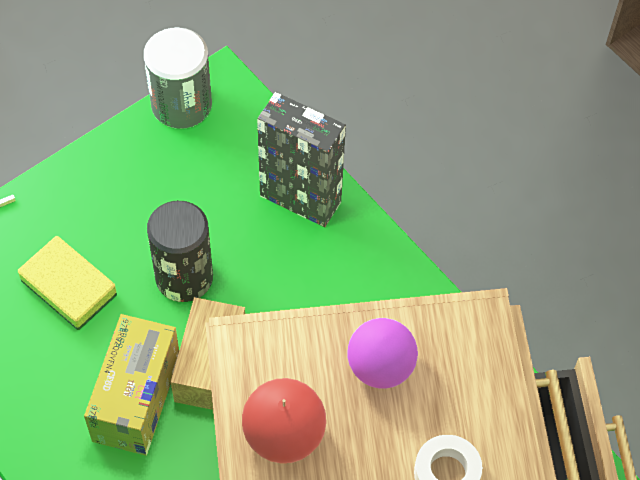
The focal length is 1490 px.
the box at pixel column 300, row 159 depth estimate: 5.3ft
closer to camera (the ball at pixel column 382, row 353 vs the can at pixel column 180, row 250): The ball
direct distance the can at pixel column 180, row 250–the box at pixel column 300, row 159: 0.6ft
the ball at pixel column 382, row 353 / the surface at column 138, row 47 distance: 5.3ft
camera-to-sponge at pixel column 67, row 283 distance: 5.4ft
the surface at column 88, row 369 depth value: 5.4ft
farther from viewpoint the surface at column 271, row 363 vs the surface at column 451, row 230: The surface at column 451, row 230
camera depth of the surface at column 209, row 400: 5.2ft
